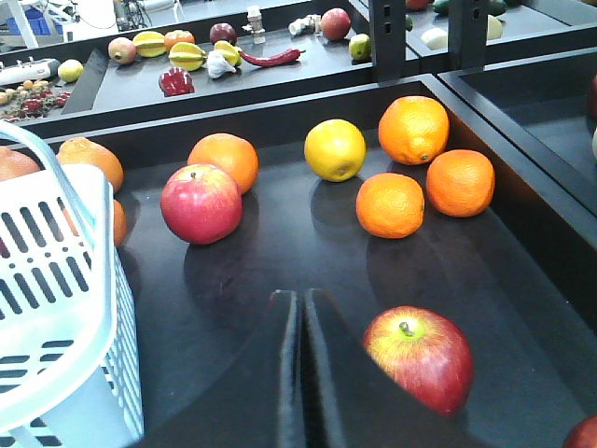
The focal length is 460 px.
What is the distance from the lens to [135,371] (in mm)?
392

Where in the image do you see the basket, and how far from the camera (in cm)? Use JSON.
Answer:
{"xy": [104, 281], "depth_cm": 28.9}

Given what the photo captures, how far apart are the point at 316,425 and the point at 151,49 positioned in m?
1.482

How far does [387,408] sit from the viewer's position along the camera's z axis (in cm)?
6.8

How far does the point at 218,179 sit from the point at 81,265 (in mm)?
171

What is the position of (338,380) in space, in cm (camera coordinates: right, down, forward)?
(0.7, 2.8, 7.7)

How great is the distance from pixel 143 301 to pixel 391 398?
47.3 cm

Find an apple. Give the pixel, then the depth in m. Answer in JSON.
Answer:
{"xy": [419, 357], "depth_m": 0.302}

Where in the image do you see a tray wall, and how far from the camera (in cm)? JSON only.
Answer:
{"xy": [522, 159], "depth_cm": 49.9}

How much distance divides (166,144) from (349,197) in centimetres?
33.8

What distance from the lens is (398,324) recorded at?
1.068 ft

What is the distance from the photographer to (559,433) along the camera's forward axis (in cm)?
32.1

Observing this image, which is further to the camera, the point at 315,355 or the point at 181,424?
the point at 315,355

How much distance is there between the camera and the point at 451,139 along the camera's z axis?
0.630 meters

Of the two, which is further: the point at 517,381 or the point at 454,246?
the point at 454,246

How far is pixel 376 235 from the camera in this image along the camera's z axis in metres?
0.513

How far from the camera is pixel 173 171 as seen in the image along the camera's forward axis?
2.491 ft

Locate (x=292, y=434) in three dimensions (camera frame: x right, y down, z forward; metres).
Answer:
(-0.001, 0.033, 0.067)

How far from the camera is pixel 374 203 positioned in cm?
49.4

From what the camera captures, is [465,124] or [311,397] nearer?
[311,397]
